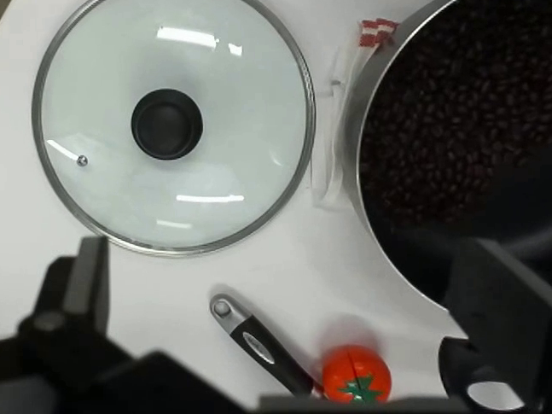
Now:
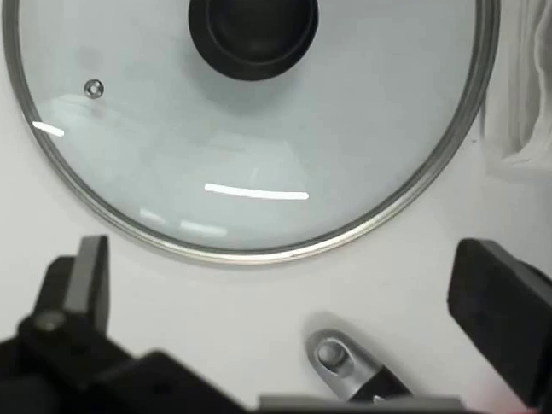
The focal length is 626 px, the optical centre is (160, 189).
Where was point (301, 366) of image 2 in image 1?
[208, 317]
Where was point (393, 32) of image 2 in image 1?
[256, 125]
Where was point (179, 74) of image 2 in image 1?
[133, 148]
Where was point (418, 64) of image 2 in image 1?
[271, 143]
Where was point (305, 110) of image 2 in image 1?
[206, 169]
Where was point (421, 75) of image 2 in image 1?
[273, 149]
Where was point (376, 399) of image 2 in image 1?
[247, 333]
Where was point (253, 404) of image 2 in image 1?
[181, 334]
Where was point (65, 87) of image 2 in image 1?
[69, 154]
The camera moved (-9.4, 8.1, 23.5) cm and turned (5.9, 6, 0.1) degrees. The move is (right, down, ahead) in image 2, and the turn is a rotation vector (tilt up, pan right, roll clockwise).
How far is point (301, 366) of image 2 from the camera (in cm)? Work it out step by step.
Same point in image 1: (208, 317)
Lens distortion: small
With the camera's turn undone = (208, 317) rotated by (-5.9, -6, -0.1) degrees = (143, 385)
Shift in x = 143 - 301 = -158 px
Pixels from centre = 143 - 160 = -17 px
Depth = (focal length * move right - pixels from centre * move ahead) / shift = (626 * (-9.4) - (-17) * 23.5) / (-158) = (-5884.4 - (-399.5)) / (-158) = -5484.9 / (-158) = 34.7 cm
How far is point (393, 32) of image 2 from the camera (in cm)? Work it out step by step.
Same point in image 1: (256, 125)
Lens distortion: small
With the camera's turn undone = (256, 125) rotated by (-5.9, -6, -0.1) degrees = (189, 190)
Shift in x = 189 - 393 = -204 px
Pixels from centre = 189 - 160 = 29 px
Depth = (focal length * move right - pixels from centre * move ahead) / shift = (626 * (-9.4) - 29 * 23.5) / (-204) = (-5884.4 - 681.5) / (-204) = -6565.9 / (-204) = 32.2 cm
